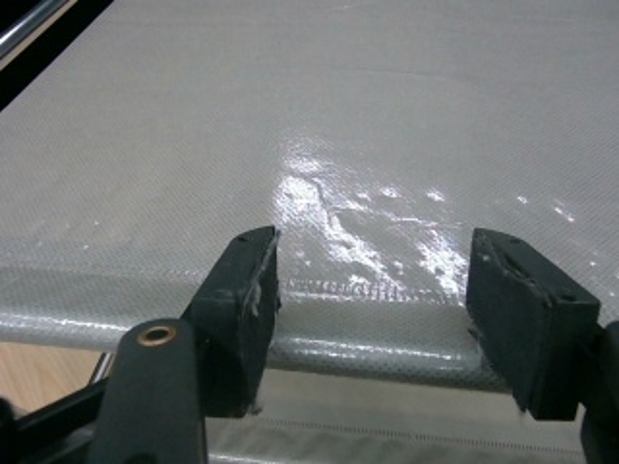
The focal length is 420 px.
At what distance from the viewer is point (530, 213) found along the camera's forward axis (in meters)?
0.166

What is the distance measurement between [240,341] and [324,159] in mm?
135

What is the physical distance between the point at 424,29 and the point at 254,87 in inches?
4.92

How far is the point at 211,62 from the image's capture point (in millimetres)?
262

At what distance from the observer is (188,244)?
16.7cm

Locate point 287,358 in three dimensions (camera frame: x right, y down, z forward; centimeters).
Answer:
(-0.5, 2.9, 9.7)

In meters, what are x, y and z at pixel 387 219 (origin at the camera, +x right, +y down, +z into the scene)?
(0.032, -0.005, 0.169)

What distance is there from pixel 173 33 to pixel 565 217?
10.51 inches

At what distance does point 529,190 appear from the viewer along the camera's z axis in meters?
0.175

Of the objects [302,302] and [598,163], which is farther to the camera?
[598,163]

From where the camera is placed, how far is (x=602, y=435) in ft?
0.200

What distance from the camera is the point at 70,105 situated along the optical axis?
0.785ft

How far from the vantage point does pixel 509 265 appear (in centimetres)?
8.1

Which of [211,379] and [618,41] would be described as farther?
[618,41]

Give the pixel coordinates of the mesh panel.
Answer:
(382, 116)

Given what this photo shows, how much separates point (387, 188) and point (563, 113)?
0.110 meters

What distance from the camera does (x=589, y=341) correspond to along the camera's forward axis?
0.066 meters

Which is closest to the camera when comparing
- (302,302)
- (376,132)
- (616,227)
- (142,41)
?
(302,302)
